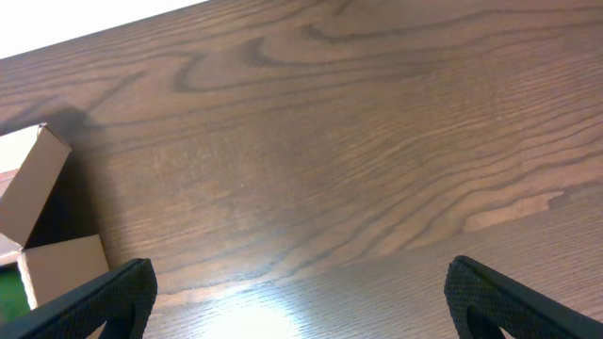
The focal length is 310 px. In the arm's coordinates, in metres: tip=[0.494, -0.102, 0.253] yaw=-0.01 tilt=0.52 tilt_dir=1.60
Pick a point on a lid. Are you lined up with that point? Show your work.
Lid: at (34, 152)
Where the gripper would land: (304, 219)
Offset right in the image ≈ -0.275 m
Offset up in the image ≈ 0.069 m
Image right, in the arm's axes = (cos(yaw), sin(yaw)) = (cos(-0.01), sin(-0.01)) = (1.000, -0.010)
Image up, in the arm's axes = (-sin(yaw), cos(yaw)) = (0.010, 1.000)
Move = offset right * image right + offset up * image up = -0.275 * (1.000, -0.010) + 0.069 * (0.010, 1.000) = (-0.274, 0.072) m
Target = tip + move = (0.494, -0.102) + (-0.274, 0.072) = (0.220, -0.030) m
Distance to move = sqrt((-0.274)^2 + 0.072^2) = 0.283 m
Lined up (within 0.02 m)? 0.283 >= 0.02, so no
